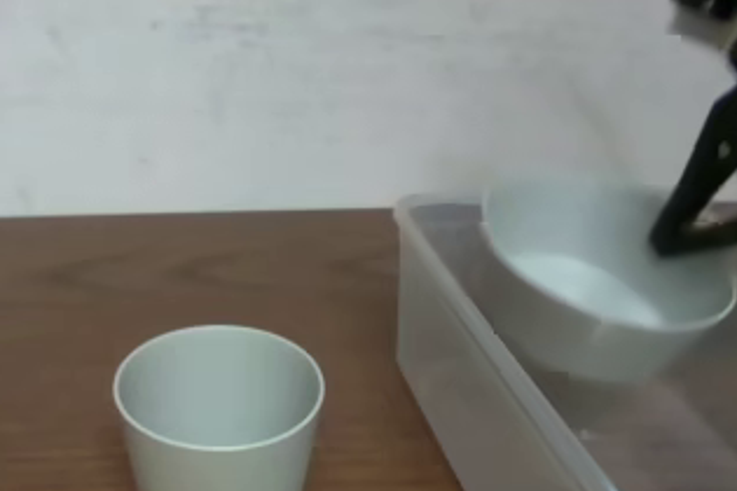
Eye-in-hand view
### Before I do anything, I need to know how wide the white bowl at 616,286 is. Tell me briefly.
The span of the white bowl at 616,286 from edge to edge is 12.2 centimetres.

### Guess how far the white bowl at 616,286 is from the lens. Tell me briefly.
Looking through the camera, the white bowl at 616,286 is about 41.7 centimetres away.

